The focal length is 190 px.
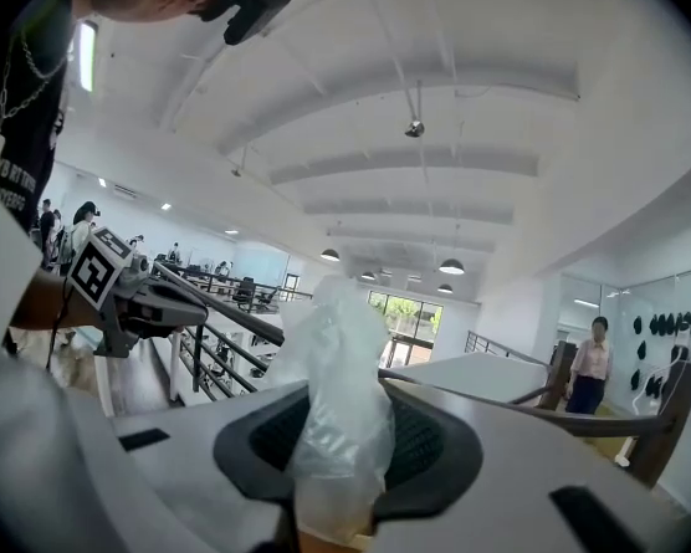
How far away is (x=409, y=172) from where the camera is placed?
300.0 cm

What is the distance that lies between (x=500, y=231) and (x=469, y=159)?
2.295m

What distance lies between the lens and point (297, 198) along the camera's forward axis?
4923mm

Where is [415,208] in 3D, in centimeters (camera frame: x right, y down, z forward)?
(158.9, -156.6, 397.9)

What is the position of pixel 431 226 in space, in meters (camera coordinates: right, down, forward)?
(2.102, -1.225, 4.252)

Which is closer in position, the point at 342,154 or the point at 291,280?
the point at 342,154

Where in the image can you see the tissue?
(336, 389)

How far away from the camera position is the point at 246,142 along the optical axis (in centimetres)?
272.4

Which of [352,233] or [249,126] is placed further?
[352,233]

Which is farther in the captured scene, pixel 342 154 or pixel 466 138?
pixel 342 154

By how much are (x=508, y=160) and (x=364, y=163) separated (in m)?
2.363

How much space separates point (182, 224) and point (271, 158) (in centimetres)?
483.3

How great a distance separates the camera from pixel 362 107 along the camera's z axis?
1.959m

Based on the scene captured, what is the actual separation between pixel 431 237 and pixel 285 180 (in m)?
4.017

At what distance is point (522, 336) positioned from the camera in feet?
7.363

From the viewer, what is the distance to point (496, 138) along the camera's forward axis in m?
1.732

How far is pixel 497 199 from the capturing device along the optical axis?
2.830 meters

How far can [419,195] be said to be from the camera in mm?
3639
